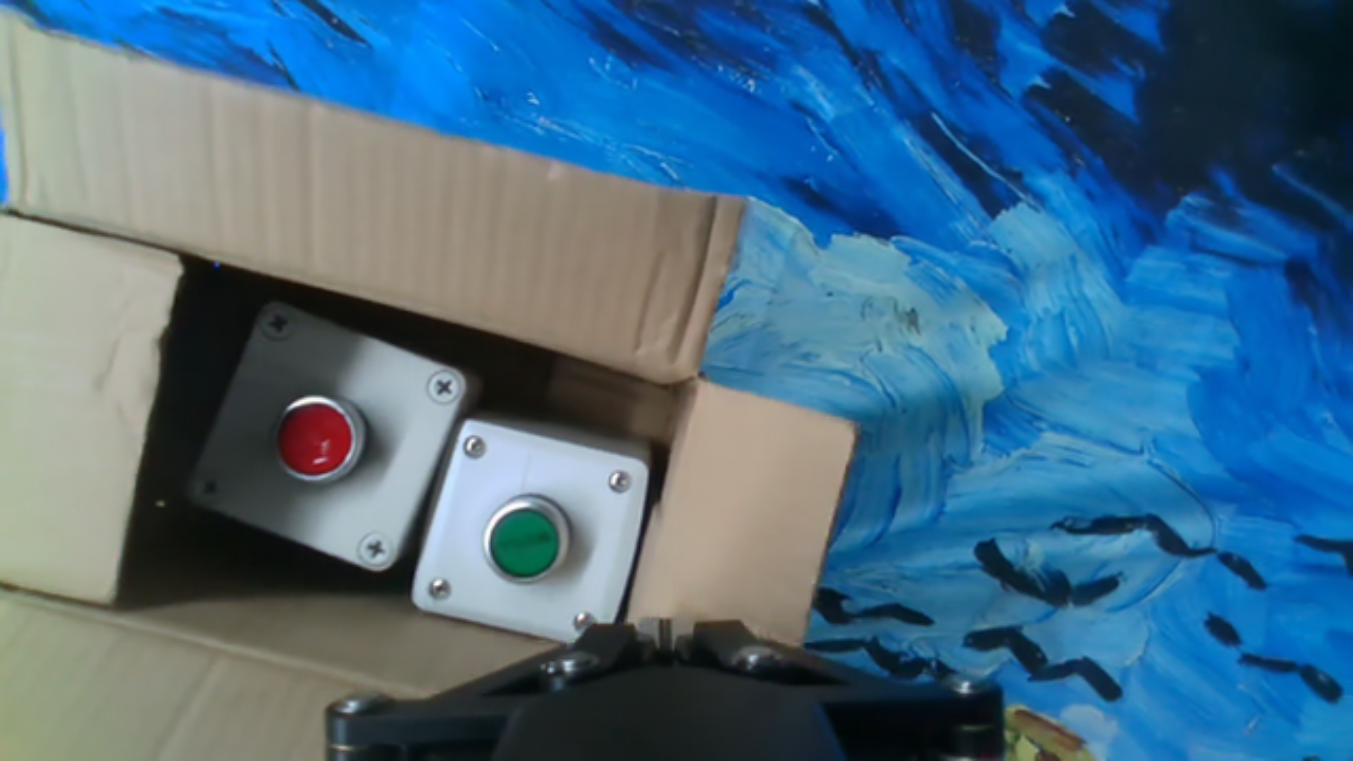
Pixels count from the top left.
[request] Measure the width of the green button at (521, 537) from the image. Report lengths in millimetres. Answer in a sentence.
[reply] For the green button at (521, 537), the width is 29 millimetres.
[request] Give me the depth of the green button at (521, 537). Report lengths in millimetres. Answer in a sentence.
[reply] From the viewpoint of this photo, the green button at (521, 537) is 328 millimetres away.
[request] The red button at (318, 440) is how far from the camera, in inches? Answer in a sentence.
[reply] The red button at (318, 440) sits 12.4 inches from the camera.
